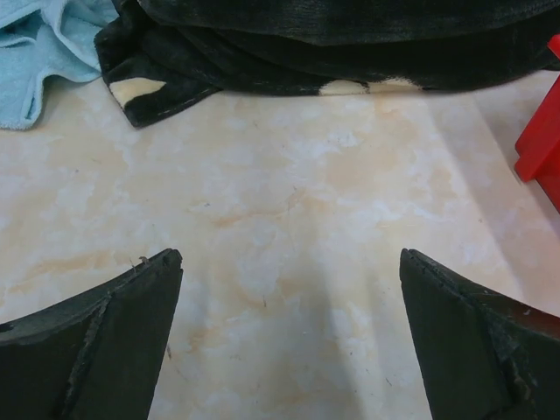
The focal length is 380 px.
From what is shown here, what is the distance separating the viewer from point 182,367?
0.640 ft

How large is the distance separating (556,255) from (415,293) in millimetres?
134

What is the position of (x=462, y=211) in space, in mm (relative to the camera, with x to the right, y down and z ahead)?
(112, 1, 228)

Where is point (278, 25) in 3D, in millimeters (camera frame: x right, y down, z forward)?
(-1, -112, 229)

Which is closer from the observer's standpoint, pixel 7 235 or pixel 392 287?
pixel 392 287

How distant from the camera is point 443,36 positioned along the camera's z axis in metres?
0.224

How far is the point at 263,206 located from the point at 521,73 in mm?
216

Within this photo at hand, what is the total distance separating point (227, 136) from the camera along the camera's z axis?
0.277 m

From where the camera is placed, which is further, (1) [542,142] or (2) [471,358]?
(1) [542,142]

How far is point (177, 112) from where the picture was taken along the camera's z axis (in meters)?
0.295

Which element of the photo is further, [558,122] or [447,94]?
[447,94]

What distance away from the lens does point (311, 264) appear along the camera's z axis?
8.60 inches

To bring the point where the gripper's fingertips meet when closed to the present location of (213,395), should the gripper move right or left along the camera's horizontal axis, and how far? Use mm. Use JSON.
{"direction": "left", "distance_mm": 36}

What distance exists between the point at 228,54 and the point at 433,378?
0.244 meters

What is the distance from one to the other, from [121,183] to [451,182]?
8.70 inches

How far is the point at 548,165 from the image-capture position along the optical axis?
0.721 ft

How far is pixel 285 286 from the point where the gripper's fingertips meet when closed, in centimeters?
6.8

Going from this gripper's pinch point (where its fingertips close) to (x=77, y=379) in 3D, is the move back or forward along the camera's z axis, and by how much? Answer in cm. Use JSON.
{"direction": "back", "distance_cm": 7.0}

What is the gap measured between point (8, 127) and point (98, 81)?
0.256 feet

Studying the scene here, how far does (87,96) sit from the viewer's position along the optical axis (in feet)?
1.036

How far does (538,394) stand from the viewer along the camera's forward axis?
0.213ft

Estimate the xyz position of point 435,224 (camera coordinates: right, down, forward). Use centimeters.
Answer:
(9.4, 0.9, 22.5)

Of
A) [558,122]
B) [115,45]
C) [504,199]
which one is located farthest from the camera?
[115,45]

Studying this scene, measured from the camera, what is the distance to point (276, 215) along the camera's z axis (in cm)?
23.8

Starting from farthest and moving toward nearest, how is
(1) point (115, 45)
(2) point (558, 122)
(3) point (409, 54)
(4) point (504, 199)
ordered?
1. (1) point (115, 45)
2. (3) point (409, 54)
3. (4) point (504, 199)
4. (2) point (558, 122)

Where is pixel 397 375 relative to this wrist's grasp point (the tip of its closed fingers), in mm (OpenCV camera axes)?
(54, 62, 34)

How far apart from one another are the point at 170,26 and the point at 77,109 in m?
0.103
